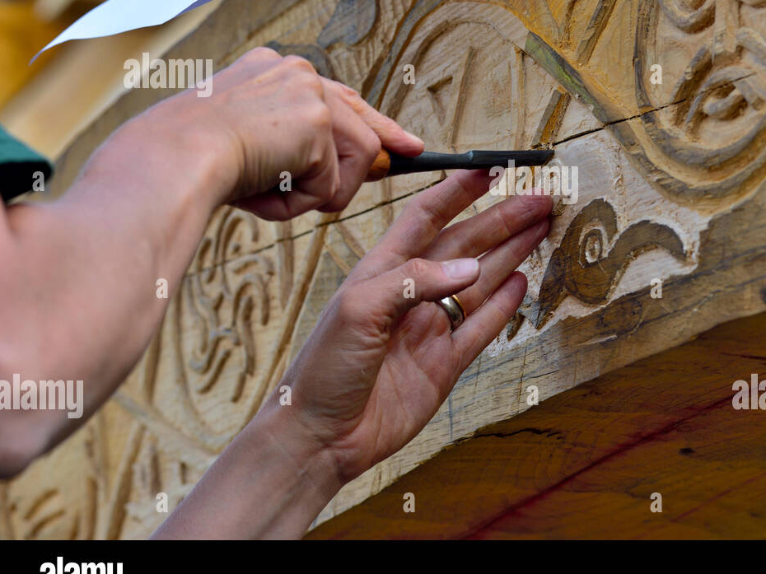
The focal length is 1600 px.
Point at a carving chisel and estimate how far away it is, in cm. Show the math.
Pixel: (455, 161)
Edges: (371, 165), (555, 151)
Apparent size = √((555 - 371)² + (165 - 151)²) = 185 px
Actual size ≈ 12.5 cm
Depth = focal length × actual size / apparent size = 1600 × 12.5 / 185 = 108.1 cm
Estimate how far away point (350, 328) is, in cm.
107.6
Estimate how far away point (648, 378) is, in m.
1.119
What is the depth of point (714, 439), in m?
1.202
